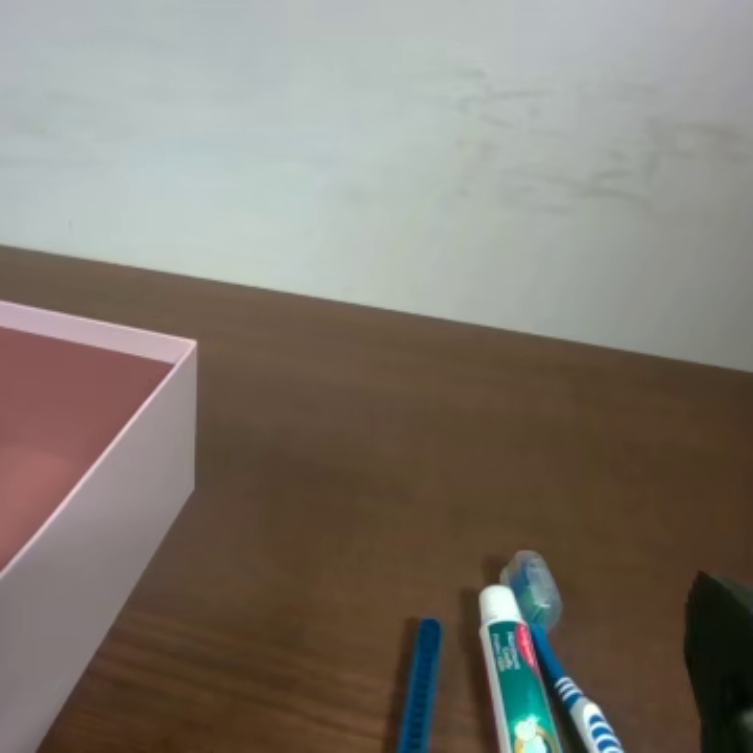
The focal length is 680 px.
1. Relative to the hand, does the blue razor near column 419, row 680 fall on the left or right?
For the blue razor near column 419, row 680, it's right.
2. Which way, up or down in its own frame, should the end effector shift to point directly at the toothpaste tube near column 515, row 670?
Move down.
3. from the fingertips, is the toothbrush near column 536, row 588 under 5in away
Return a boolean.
false
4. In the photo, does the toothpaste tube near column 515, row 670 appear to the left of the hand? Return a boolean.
false
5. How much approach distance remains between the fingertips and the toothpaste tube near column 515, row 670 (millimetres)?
Estimated 126mm.
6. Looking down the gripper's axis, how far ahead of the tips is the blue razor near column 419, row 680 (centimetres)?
About 13cm, forward only.
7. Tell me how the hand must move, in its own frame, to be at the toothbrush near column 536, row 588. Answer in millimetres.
The gripper should go 104mm to the right, 147mm down and 171mm forward.
